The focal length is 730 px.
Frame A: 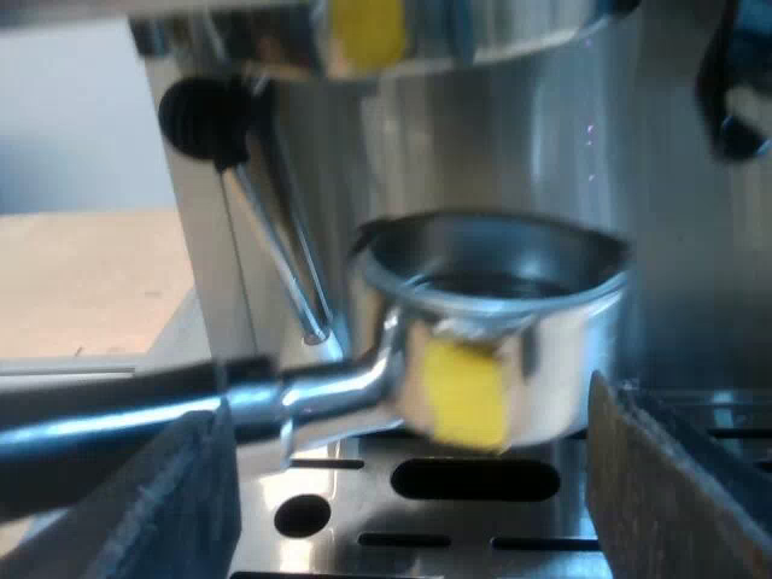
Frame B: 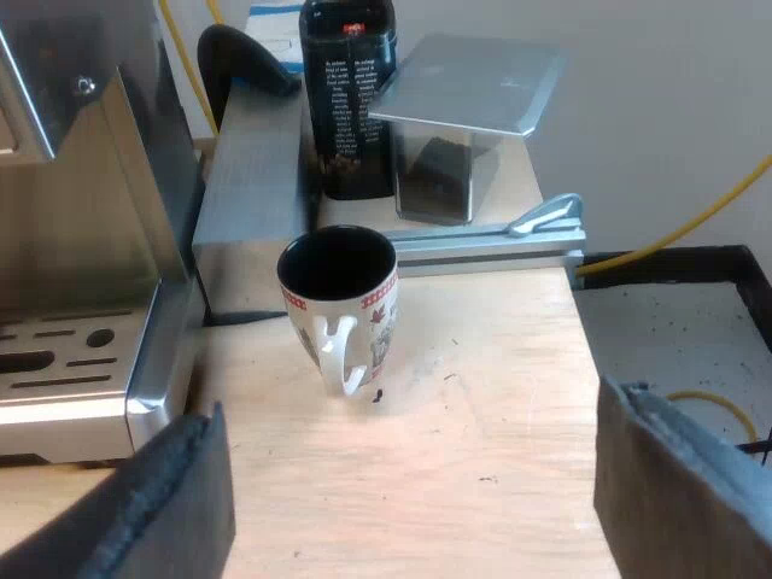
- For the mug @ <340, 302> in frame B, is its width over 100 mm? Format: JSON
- {"result": false}
